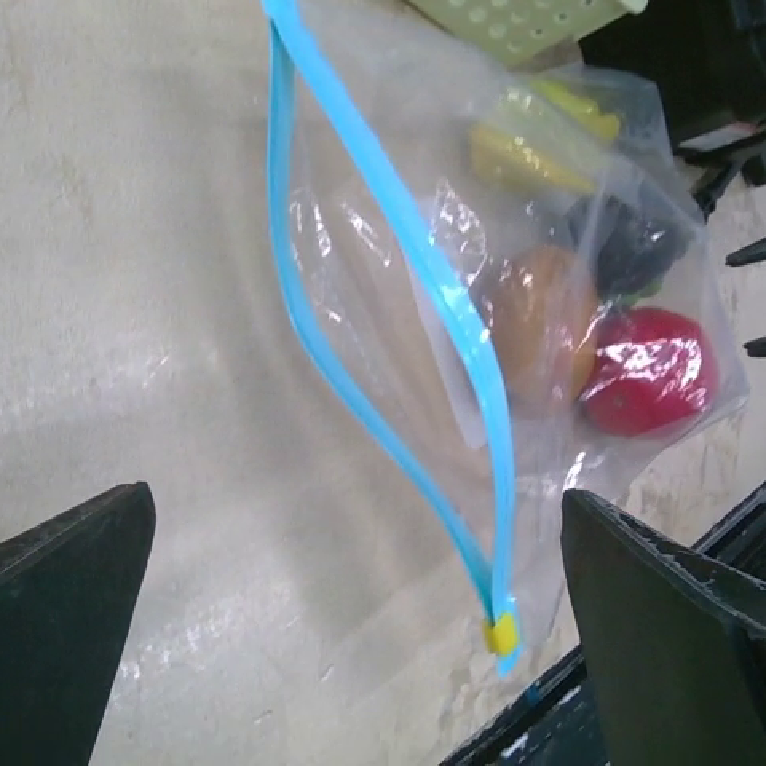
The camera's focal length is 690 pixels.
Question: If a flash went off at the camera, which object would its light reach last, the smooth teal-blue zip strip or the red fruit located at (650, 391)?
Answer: the red fruit

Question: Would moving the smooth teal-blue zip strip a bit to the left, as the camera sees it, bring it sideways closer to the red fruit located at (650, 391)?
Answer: no

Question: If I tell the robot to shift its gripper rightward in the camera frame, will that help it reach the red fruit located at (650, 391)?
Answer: yes

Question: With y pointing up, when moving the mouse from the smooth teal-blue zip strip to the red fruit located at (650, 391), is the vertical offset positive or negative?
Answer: negative

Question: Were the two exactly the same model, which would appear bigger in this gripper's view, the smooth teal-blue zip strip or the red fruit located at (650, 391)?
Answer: the smooth teal-blue zip strip

